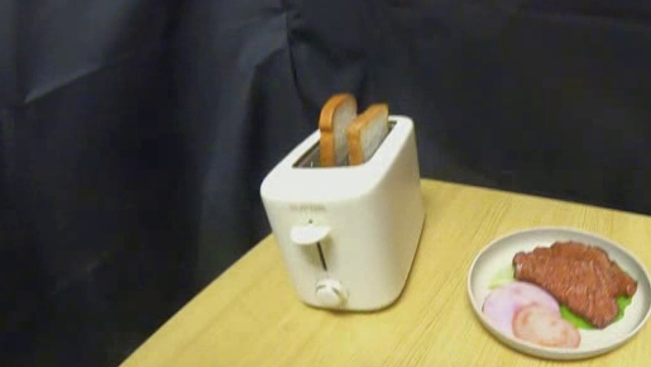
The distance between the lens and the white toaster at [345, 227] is 0.382 m.
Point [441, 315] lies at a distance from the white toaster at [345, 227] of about 0.158 m.
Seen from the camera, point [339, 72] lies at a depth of 0.932 m.
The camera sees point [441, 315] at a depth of 0.411 m.
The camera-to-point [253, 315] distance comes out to 0.479 m.
